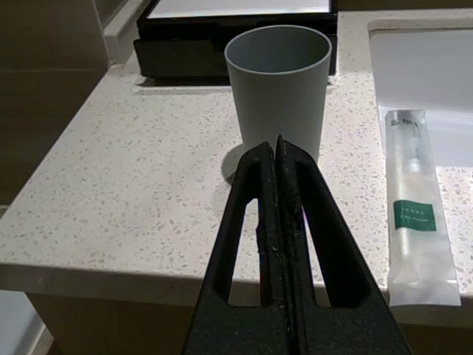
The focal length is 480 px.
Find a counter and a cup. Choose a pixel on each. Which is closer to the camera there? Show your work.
Counter: pixel (147, 155), depth ≈ 44.6 cm
Cup: pixel (279, 84), depth ≈ 32.7 cm
Depths: 32.7 < 44.6
Closer to the camera: cup
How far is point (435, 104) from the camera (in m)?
0.66
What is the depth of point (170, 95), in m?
0.52
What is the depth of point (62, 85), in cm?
62.2
